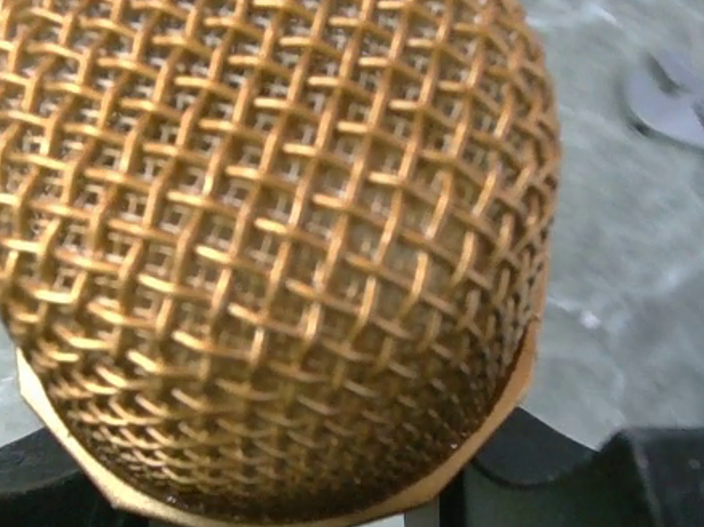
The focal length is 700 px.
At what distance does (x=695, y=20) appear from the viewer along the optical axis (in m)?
0.446

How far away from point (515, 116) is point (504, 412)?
0.033 m

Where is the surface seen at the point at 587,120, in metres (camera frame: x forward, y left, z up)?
(0.423, -0.143, 0.087)

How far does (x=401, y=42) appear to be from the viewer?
66mm

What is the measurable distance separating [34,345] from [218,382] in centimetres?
1.9

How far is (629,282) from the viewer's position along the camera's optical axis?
40.5 cm

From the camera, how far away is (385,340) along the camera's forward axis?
0.063 meters

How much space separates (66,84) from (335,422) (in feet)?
0.132

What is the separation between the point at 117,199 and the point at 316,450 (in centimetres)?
3.0

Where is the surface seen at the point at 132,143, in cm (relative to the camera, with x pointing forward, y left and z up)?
(6.2, 2.0, 1.1)

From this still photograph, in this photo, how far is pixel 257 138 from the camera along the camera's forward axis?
6.3 cm

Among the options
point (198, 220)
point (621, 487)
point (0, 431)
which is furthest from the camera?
point (0, 431)

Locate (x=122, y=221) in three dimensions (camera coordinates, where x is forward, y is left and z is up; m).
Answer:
(0.061, 0.020, 0.004)

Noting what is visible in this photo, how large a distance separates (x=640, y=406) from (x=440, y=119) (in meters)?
0.371

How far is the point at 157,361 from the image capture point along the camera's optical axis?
0.198ft

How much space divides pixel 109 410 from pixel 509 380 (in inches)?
1.68

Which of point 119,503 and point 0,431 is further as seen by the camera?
point 0,431

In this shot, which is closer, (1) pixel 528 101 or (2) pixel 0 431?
(1) pixel 528 101

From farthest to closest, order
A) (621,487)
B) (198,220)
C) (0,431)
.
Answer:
(0,431) > (198,220) > (621,487)

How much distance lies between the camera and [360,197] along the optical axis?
2.48 inches

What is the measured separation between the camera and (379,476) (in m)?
0.073

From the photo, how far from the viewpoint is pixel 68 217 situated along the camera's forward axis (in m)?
0.061

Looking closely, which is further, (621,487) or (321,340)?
(321,340)
